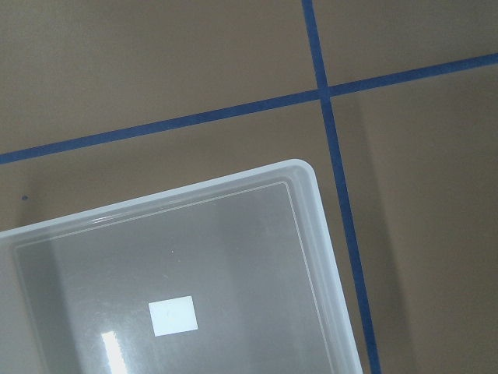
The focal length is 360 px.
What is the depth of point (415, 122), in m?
0.346
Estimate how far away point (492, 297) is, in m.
0.348
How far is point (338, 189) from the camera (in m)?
0.354
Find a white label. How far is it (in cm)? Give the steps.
Location: (173, 315)
Edges: (152, 320), (194, 312)
Size in pixels = √((194 - 152)² + (320 - 312)²) = 43 px
Real size ≈ 4.5 cm
Distance = focal length · real size / size in pixels = 360 · 4.5 / 43 = 37.7 cm
